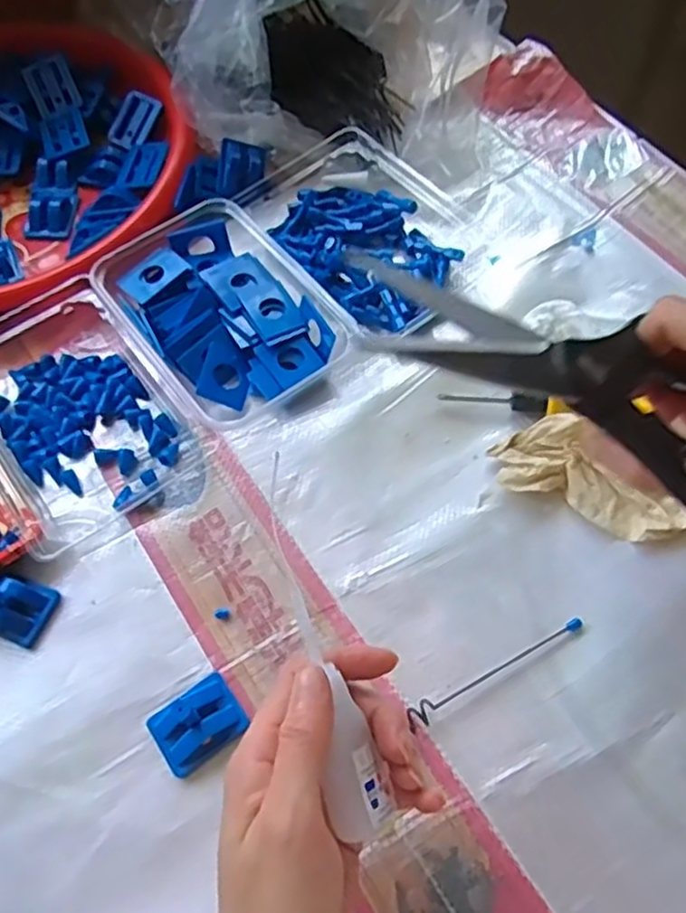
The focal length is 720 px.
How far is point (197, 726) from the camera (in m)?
0.35
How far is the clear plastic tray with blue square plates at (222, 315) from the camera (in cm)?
47.0
